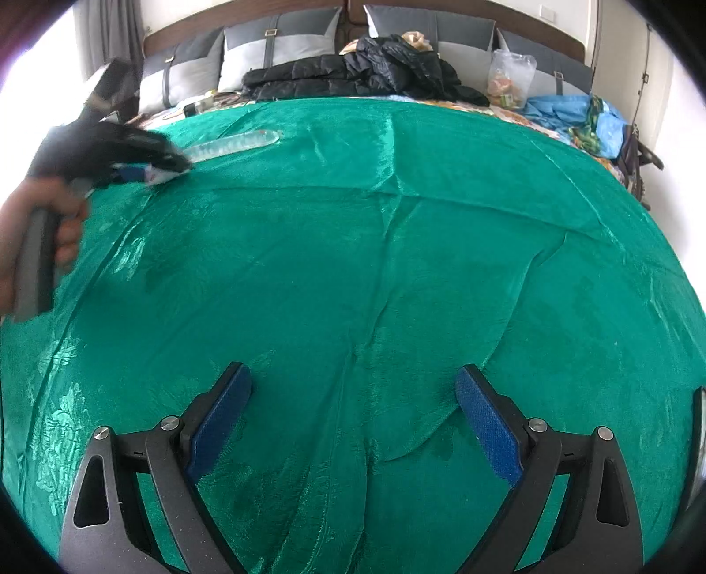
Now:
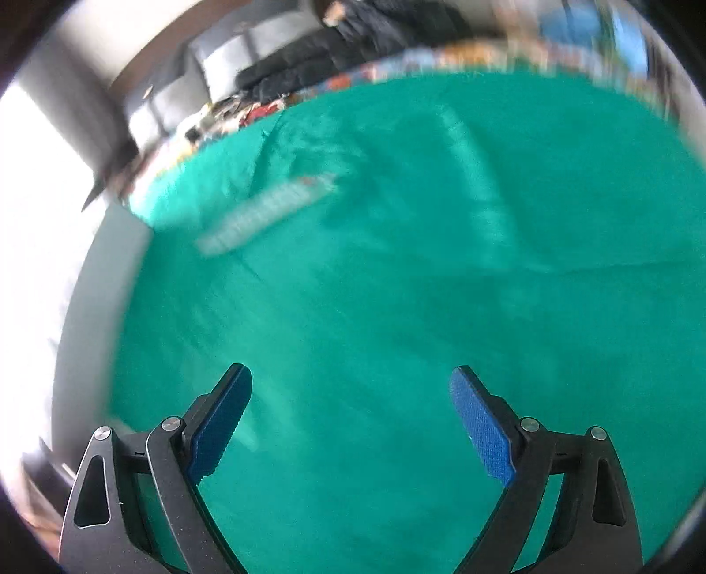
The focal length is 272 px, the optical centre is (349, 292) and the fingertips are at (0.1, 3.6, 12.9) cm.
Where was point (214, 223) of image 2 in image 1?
[182, 152]
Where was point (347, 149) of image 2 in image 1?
[303, 126]
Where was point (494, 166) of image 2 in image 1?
[407, 148]
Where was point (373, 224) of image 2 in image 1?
[299, 162]
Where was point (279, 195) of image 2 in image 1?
[239, 141]
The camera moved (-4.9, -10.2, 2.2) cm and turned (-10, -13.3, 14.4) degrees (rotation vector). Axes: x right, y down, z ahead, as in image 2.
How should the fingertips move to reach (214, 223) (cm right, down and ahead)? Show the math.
Same point in image 1: (182, 152)
Lens distortion: too large to triangulate
Estimated depth ≈ 27.2 cm
Right of the camera ≈ -15.2 cm
Down from the camera ≈ -7.8 cm
Offset = (right, down, depth) - fingertips = (-15.2, -7.8, 27.2) - (0.1, 3.6, 12.9) = (-15.3, -11.4, 14.3) cm
Between the fingers? no
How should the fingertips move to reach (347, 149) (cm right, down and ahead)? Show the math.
Same point in image 1: (303, 126)
Lens distortion: too large to triangulate
Estimated depth ≈ 24.4 cm
Right of the camera ≈ -0.2 cm
Down from the camera ≈ -14.2 cm
Offset = (right, down, depth) - fingertips = (-0.2, -14.2, 24.4) - (0.1, 3.6, 12.9) = (-0.3, -17.8, 11.5) cm
Between the fingers? no
